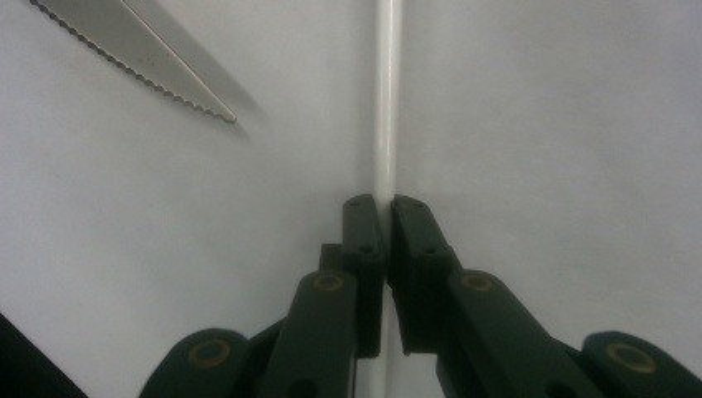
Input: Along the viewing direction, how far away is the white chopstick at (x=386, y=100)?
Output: 10.5 centimeters
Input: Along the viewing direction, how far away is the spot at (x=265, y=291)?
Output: 11.9 centimeters
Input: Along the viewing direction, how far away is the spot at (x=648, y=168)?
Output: 10.6 centimeters
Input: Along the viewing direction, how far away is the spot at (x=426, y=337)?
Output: 7.5 centimeters
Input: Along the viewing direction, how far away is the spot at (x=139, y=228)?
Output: 11.7 centimeters
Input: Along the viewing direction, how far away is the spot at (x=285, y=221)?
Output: 11.4 centimeters
